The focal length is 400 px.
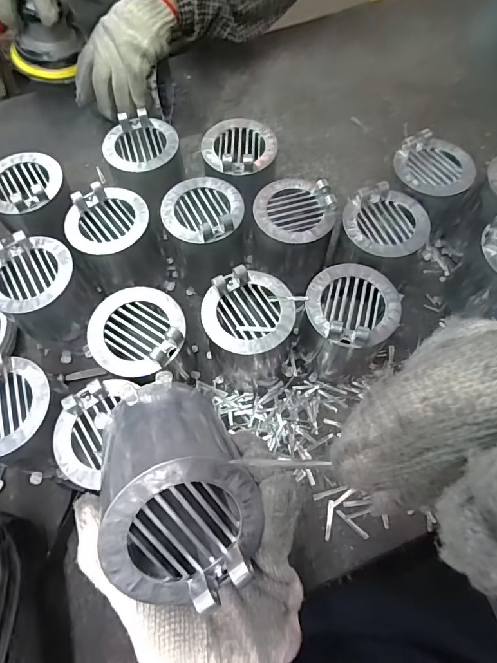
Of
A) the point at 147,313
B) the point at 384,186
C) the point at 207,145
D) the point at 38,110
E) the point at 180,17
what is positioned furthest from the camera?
the point at 38,110

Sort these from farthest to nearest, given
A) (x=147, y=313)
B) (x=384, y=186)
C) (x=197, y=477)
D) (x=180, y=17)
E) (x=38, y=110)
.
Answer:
(x=38, y=110) → (x=180, y=17) → (x=384, y=186) → (x=147, y=313) → (x=197, y=477)

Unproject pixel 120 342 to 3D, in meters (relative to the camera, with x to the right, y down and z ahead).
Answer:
(-0.116, 0.010, 0.368)

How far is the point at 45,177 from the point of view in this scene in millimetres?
455

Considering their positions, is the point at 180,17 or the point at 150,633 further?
the point at 180,17

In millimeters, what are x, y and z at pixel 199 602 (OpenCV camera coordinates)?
(-26, 141, 212)

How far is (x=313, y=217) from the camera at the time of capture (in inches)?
16.84

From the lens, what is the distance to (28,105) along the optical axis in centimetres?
67.5

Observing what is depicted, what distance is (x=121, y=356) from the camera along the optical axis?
0.362 meters

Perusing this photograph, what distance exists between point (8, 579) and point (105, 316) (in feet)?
0.713

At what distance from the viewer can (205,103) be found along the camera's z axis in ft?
2.186

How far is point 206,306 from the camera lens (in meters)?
0.381

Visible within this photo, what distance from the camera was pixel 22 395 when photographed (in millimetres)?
351

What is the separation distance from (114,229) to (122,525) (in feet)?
1.024

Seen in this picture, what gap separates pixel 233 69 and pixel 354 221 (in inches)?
18.59

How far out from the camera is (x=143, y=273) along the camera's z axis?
18.71 inches

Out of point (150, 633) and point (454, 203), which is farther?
point (454, 203)

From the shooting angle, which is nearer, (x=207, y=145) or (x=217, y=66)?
(x=207, y=145)

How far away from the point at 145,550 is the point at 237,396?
0.813ft

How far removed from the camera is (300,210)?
436mm

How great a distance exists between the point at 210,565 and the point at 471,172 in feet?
1.501

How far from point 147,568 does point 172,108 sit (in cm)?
65.6

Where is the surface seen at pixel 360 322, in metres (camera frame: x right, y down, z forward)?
(0.104, -0.008, 0.374)
